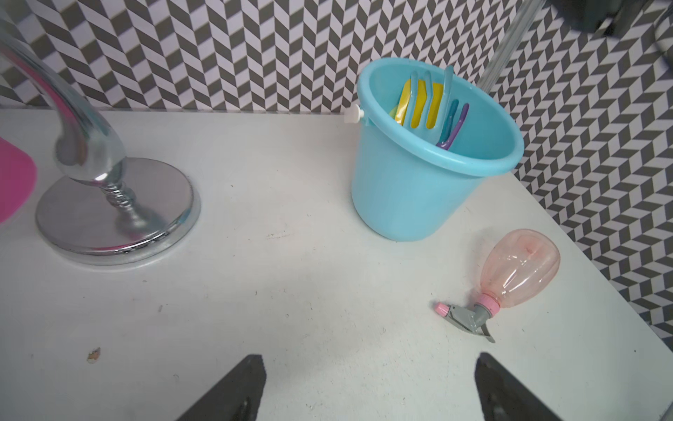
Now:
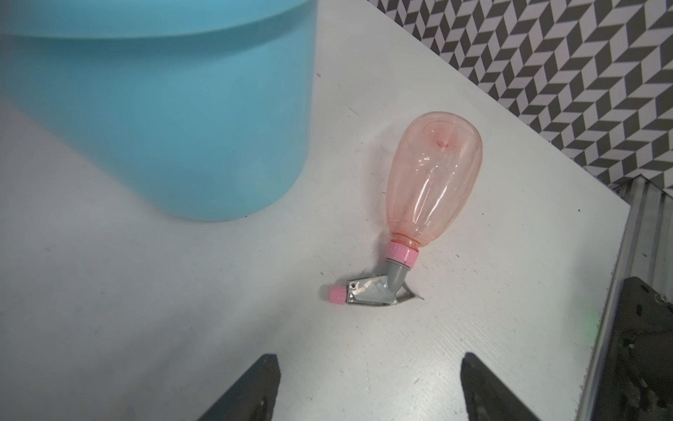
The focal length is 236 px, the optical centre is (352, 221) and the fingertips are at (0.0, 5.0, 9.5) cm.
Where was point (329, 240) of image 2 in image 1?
[439, 276]
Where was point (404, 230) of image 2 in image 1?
[493, 290]
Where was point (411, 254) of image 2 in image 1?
[496, 307]
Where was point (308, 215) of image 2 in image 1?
[429, 256]
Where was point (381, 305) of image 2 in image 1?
[466, 330]
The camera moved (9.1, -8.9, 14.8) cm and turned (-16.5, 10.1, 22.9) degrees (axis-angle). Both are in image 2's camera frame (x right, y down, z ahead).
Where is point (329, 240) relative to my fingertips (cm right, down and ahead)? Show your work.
Same point in image 1: (439, 276)
Lens distortion: small
With the camera's turn undone = (439, 276) rotated by (16.5, -10.1, -22.9) degrees = (395, 180)
Parallax in x = 395 - 329 = 66 px
Pixels from centre = 395 - 352 = 43 px
Depth = (focal length * move right - pixels from centre * move ahead) / parallax = (236 * 9.1 - 43 * 14.8) / 66 = (2147.6 - 636.4) / 66 = 1511.2 / 66 = 22.9 cm
Right of the camera = (x - centre x) * depth / focal length = (329 - 352) * 22.9 / 236 = -2.2 cm
Down from the camera = (y - centre y) * depth / focal length = (240 - 221) * 22.9 / 236 = 1.8 cm
From the fingertips = (right, down, depth) - fingertips = (-2.2, 1.8, 22.9) - (0.0, 5.0, 9.5) = (-2.2, -3.2, 13.4) cm
If I closed now, would that point be between the fingertips? no
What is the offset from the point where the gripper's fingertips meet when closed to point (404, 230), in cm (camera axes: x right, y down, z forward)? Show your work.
Same point in image 1: (493, 290)
Lens distortion: small, but non-square pixels can throw off triangulation
Depth by eye ~ 22.5 cm
Right of the camera ~ 5.0 cm
Down from the camera ~ 0.7 cm
From the fingertips = (right, down, depth) - fingertips = (5.0, 0.7, 22.5) - (0.0, 5.0, 9.5) = (5.0, -4.3, 13.0) cm
If I closed now, would that point be between the fingertips? no
